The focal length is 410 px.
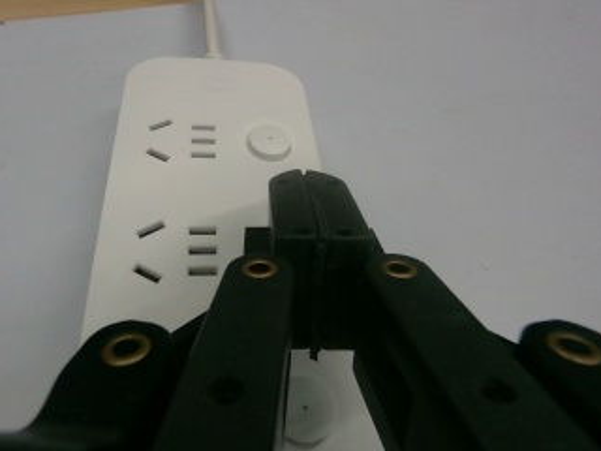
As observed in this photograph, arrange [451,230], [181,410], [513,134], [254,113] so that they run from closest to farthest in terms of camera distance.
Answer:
[181,410] → [254,113] → [451,230] → [513,134]

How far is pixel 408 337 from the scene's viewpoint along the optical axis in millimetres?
62

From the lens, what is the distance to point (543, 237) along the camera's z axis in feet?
0.610

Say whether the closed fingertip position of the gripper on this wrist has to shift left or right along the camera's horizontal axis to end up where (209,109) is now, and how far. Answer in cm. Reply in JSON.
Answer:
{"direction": "left", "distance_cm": 3.0}

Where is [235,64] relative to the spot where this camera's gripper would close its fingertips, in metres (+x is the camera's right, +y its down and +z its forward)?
(-0.023, -0.059, 0.051)

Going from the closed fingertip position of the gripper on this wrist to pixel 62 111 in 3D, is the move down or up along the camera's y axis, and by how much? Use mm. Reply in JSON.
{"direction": "up", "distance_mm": 45}

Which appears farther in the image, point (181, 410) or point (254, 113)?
point (254, 113)

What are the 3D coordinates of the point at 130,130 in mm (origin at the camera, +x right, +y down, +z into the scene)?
(-56, -31, 130)

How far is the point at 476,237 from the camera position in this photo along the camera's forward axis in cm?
17.9

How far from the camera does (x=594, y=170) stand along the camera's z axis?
8.71 inches

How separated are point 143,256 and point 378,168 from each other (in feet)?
0.399

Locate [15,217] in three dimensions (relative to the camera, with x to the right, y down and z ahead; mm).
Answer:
(-102, -3, 139)

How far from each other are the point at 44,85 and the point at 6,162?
48 millimetres

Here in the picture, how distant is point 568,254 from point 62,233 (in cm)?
20.4

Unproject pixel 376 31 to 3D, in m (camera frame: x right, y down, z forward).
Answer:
(0.049, -0.126, 0.266)

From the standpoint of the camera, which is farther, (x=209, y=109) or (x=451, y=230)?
(x=451, y=230)

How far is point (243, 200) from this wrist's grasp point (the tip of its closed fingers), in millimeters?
21

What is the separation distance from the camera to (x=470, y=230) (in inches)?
7.10

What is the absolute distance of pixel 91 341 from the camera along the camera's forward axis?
0.060 m

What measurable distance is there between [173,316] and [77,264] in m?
0.057

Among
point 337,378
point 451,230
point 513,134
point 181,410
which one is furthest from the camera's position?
point 513,134

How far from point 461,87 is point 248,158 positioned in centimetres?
16.9

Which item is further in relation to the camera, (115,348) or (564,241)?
(564,241)

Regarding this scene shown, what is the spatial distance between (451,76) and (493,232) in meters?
0.115

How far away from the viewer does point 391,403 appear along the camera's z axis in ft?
0.223

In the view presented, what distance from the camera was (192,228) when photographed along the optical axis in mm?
114

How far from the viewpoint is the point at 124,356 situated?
2.34 inches
